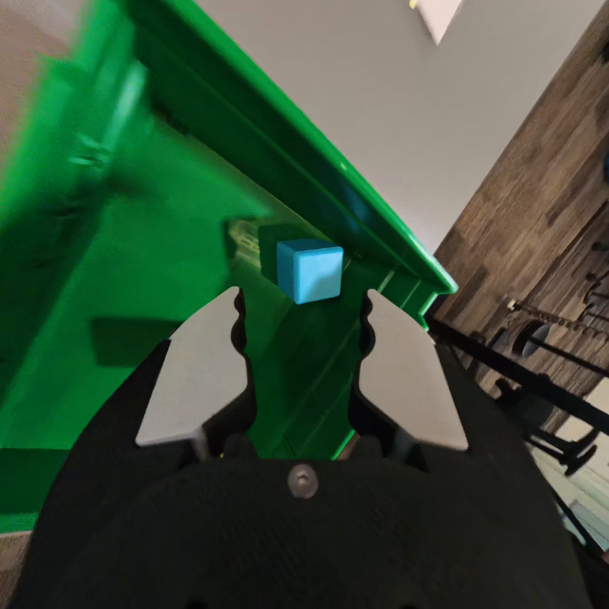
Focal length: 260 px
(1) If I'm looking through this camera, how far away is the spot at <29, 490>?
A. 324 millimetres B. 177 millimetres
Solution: B
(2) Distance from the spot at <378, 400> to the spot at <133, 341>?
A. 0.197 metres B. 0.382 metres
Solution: A
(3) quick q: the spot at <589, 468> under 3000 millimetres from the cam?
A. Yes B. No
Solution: B
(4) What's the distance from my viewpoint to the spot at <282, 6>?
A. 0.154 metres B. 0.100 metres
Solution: A
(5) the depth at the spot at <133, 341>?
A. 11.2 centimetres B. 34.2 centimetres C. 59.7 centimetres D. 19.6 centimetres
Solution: D
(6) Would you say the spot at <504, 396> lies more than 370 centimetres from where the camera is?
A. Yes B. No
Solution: B
